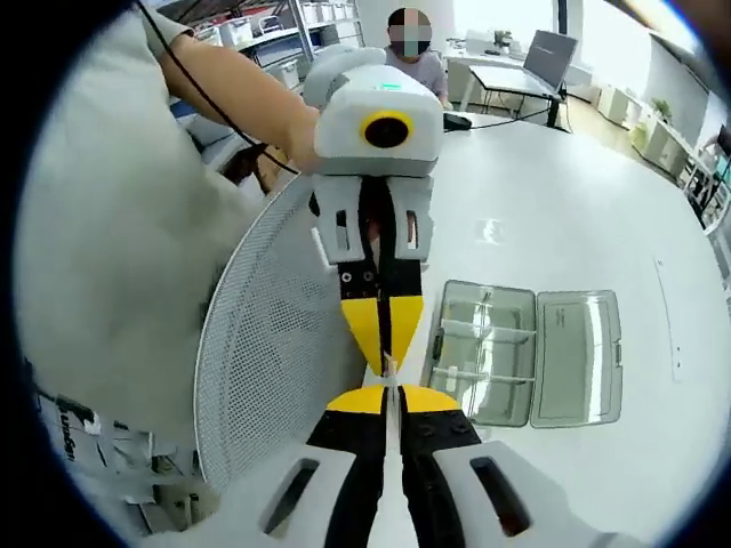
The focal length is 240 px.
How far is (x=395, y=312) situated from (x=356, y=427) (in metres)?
0.074

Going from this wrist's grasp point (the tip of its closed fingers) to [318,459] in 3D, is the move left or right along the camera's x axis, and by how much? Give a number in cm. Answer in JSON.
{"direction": "left", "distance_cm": 3.0}

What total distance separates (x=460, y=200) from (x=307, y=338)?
0.342 meters

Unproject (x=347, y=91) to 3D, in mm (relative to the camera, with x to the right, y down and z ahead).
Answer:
(-18, -89, 89)

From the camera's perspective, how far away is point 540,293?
256 mm

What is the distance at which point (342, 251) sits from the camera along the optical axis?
5.41 inches

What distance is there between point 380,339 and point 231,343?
0.530 ft

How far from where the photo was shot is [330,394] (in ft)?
0.918

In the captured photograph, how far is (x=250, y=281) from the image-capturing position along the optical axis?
0.738 feet

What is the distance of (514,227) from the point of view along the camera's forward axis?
0.363 m

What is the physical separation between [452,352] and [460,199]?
0.897 feet

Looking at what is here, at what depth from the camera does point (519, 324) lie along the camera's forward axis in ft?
0.927

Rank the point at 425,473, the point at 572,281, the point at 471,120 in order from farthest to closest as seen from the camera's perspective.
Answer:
the point at 471,120 > the point at 572,281 > the point at 425,473

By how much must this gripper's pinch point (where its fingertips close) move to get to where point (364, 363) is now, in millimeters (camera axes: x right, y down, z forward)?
(-38, 59, 178)

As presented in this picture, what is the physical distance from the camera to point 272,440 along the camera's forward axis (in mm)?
189

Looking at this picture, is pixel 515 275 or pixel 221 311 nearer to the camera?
pixel 221 311

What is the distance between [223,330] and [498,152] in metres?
0.620

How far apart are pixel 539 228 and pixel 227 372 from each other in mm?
487

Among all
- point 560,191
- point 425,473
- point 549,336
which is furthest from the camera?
point 560,191

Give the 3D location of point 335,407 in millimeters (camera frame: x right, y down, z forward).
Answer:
(-19, 49, 81)

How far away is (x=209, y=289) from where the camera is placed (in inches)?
7.73

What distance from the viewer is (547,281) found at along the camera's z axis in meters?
0.307

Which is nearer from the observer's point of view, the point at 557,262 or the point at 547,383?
the point at 547,383

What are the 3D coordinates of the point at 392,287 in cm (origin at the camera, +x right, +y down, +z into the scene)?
(0.4, 0.5, 13.9)

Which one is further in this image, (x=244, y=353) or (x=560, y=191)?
(x=560, y=191)

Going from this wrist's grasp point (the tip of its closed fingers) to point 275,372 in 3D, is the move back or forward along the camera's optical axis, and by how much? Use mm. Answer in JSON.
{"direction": "forward", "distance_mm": 102}

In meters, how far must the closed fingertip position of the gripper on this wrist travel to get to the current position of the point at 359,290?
0.055
